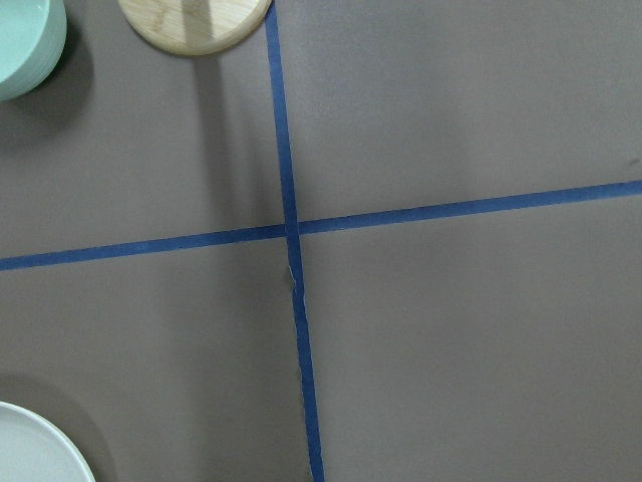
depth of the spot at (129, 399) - 363 mm.
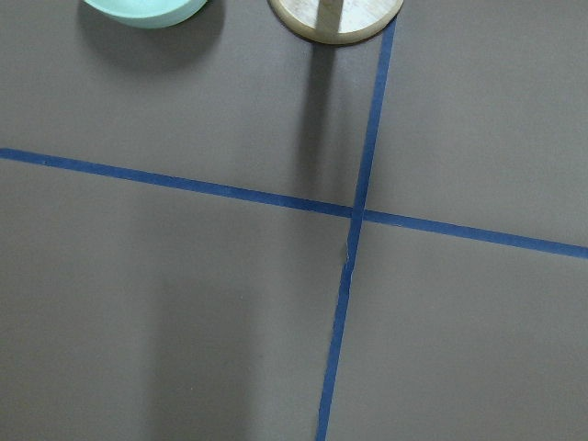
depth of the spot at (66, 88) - 388 mm.
